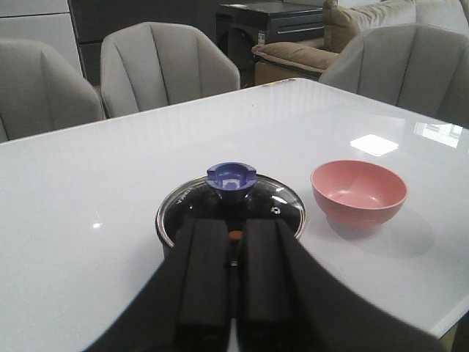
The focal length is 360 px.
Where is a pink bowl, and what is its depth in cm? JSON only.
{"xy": [360, 193], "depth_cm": 58.6}
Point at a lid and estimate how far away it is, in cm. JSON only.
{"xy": [229, 194], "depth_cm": 37.8}
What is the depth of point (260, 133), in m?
0.821
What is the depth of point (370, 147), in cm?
75.4
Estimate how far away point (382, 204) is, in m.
0.553
